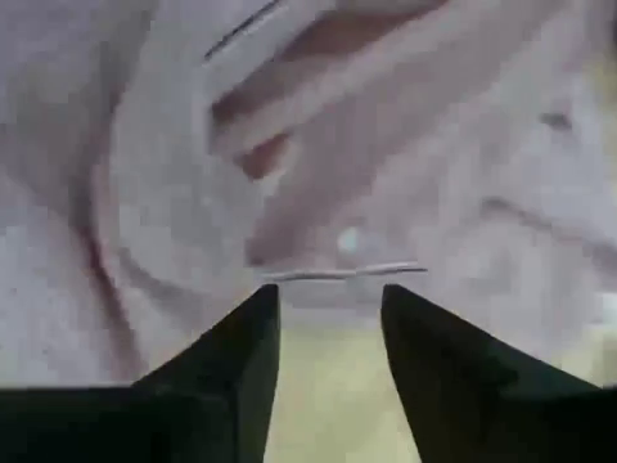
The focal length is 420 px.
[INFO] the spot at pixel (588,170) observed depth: 36.5cm.
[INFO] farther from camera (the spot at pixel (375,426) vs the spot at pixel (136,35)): The spot at pixel (375,426).
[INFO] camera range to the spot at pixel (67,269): 14.2cm.
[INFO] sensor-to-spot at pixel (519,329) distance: 30.2cm.
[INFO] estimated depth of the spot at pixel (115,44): 15.6cm.
